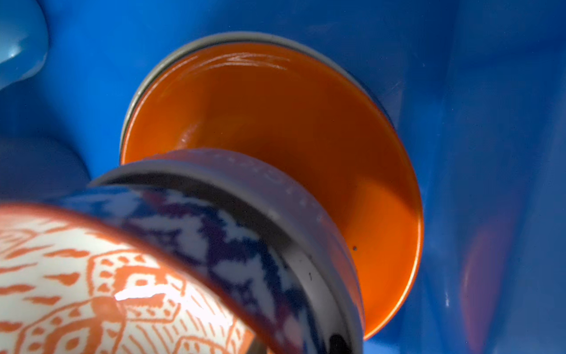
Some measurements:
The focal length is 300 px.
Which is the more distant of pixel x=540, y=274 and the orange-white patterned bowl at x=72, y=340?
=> The orange-white patterned bowl at x=72, y=340.
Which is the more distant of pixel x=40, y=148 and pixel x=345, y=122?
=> Pixel x=40, y=148.
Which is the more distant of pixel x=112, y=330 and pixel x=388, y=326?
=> Pixel x=388, y=326.
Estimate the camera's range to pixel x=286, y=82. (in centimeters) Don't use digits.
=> Eleven centimetres.
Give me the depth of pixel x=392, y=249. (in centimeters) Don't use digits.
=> Thirteen centimetres.
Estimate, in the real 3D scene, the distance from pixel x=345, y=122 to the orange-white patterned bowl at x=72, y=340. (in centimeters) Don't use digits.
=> Twelve centimetres.
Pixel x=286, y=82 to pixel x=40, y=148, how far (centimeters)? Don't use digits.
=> Nineteen centimetres.
